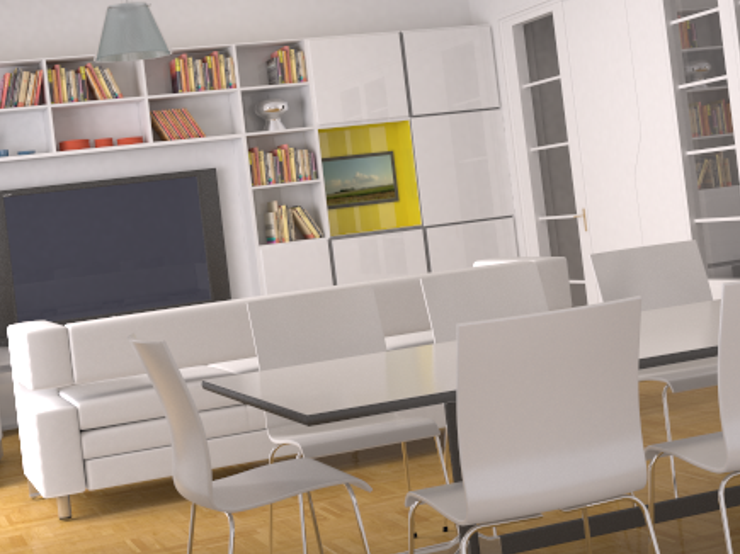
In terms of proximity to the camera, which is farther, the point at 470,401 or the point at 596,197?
the point at 596,197

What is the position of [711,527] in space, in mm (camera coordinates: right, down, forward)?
(1153, 843, 5109)

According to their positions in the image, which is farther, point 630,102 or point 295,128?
point 295,128

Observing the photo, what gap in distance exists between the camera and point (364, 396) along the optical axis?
3.96 m

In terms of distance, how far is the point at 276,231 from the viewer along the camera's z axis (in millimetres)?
10927

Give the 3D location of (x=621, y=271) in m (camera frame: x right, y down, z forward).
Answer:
(0.98, -0.02, 5.83)

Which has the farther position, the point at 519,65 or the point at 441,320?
the point at 519,65

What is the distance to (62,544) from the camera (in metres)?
6.22

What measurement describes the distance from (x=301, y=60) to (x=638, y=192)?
2815 millimetres

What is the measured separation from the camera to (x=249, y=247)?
36.1 feet

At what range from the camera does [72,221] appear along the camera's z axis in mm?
10635

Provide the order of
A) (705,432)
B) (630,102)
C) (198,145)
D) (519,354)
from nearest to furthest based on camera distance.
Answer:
(519,354) → (705,432) → (630,102) → (198,145)

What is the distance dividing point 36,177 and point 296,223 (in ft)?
6.20

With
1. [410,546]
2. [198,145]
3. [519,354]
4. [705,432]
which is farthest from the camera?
[198,145]

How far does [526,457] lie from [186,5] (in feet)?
26.5

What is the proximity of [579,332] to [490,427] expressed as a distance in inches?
11.9

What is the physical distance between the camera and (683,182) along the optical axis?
907 cm

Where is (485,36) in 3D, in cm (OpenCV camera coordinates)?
(88, -183, 1138)

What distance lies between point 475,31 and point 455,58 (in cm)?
27

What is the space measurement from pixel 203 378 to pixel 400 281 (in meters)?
1.02

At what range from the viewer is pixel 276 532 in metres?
5.92

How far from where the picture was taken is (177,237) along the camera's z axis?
10870mm

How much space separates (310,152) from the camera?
11156 mm
